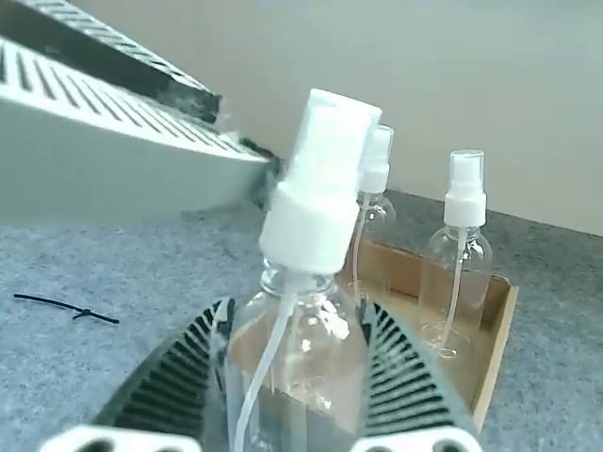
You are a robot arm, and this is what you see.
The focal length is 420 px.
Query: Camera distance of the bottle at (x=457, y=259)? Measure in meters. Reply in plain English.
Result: Relative to the camera, the bottle at (x=457, y=259) sits at a depth of 0.257 m.
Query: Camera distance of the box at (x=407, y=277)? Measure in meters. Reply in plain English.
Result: Relative to the camera, the box at (x=407, y=277) sits at a depth of 0.343 m.
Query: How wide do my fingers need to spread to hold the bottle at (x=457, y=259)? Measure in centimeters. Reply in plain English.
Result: The width across the bottle at (x=457, y=259) works out to 3.9 cm.
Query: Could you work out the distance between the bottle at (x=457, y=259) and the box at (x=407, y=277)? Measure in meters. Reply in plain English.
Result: The segment joining the bottle at (x=457, y=259) and the box at (x=407, y=277) has a length of 0.089 m.
